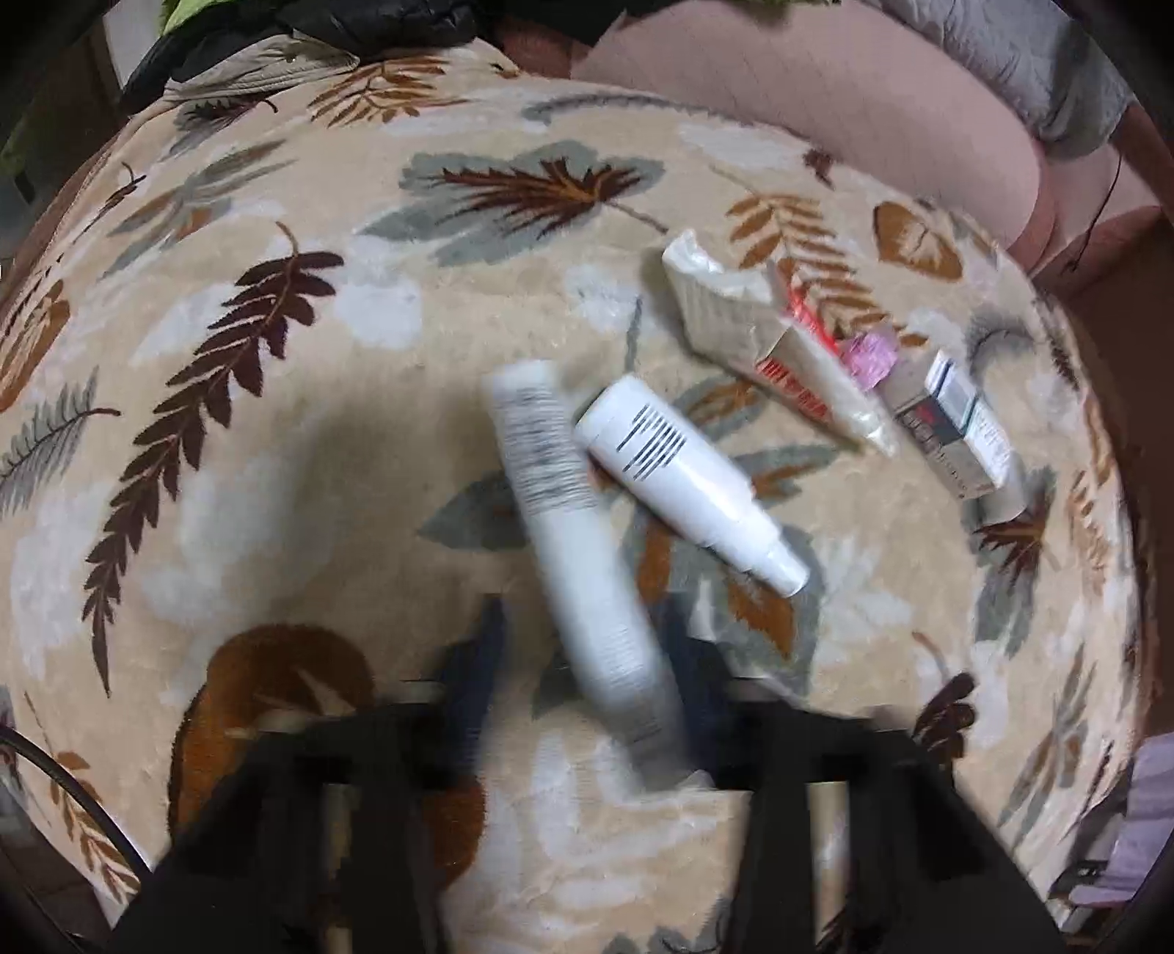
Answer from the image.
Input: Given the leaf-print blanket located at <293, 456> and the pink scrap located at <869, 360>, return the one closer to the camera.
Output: leaf-print blanket
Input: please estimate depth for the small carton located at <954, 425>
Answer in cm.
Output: 16.6
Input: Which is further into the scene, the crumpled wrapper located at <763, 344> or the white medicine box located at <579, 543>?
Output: crumpled wrapper
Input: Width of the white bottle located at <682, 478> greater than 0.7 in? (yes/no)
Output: Yes.
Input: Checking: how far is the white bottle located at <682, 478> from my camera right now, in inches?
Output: 5.6
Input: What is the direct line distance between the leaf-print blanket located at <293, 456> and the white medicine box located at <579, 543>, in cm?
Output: 11.0
